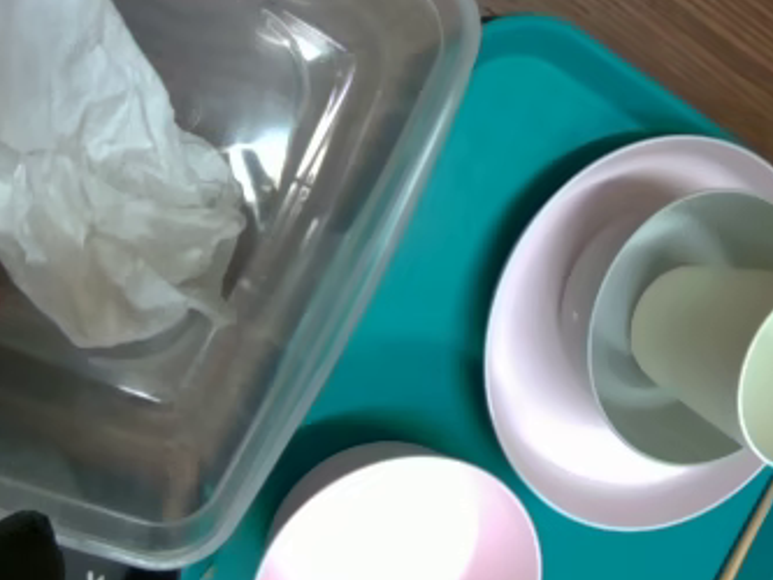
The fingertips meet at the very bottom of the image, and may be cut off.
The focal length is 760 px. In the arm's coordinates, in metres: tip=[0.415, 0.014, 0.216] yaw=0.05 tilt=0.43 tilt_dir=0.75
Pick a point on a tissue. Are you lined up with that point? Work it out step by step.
Tissue: pixel (42, 149)
Spot straight below the gripper: (239, 275)
Gap right in the image ≈ -0.063 m
Gap up in the image ≈ 0.049 m
Image right, in the arm's axes = (cos(yaw), sin(yaw)) = (cos(0.05), sin(0.05)) = (0.999, 0.050)
Image up, in the arm's axes = (-sin(yaw), cos(yaw)) = (-0.050, 0.999)
Move = gap right * image right + gap up * image up = -0.063 * (0.999, 0.050) + 0.049 * (-0.050, 0.999) = (-0.065, 0.046) m
New position = tip + move = (0.415, 0.014) + (-0.065, 0.046) = (0.350, 0.060) m
Length of the move = sqrt((-0.065)^2 + 0.046^2) = 0.080 m
Lined up (within 0.02 m)? 0.080 >= 0.02, so no
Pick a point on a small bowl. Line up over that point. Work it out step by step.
Small bowl: pixel (400, 571)
Spot straight below the gripper: (239, 275)
Gap right in the image ≈ 0.064 m
Gap up in the image ≈ -0.135 m
Image right, in the arm's axes = (cos(yaw), sin(yaw)) = (cos(0.05), sin(0.05)) = (0.999, 0.050)
Image up, in the arm's axes = (-sin(yaw), cos(yaw)) = (-0.050, 0.999)
Move = gap right * image right + gap up * image up = 0.064 * (0.999, 0.050) + (-0.135) * (-0.050, 0.999) = (0.071, -0.132) m
New position = tip + move = (0.415, 0.014) + (0.071, -0.132) = (0.486, -0.118) m
Length of the move = sqrt(0.071^2 + (-0.132)^2) = 0.150 m
Lined up already (within 0.02 m)? 0.150 >= 0.02, so no
